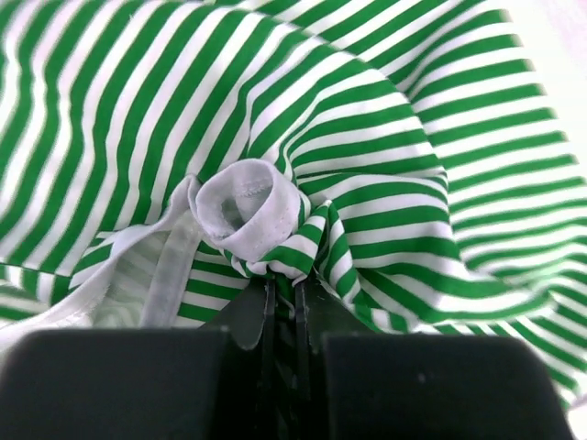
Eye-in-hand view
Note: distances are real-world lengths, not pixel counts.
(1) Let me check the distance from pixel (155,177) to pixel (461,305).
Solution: Roughly 12.6 cm
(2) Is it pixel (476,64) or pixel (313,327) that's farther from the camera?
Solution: Pixel (476,64)
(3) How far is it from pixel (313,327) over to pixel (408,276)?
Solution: Roughly 6.5 cm
